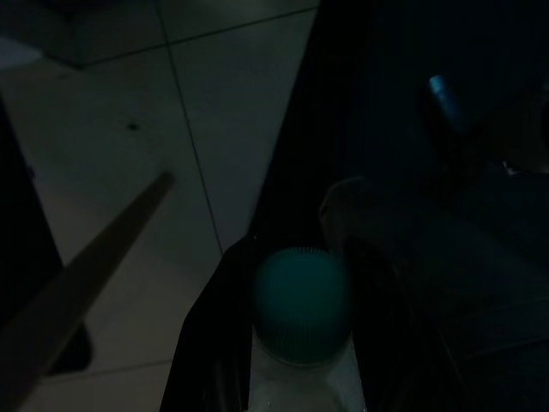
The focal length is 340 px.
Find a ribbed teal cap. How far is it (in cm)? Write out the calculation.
Position in the image: (302, 287)
Edge pixels: (254, 306), (351, 306)
Span in the image = 351 - 254 = 97 px
True span ≈ 2.4 cm
Depth = focal length * true span / span in the image = 340 * 2.4 / 97 = 8.4 cm
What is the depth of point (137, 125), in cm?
57.3
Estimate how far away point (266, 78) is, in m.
0.56
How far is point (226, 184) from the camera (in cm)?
60.0
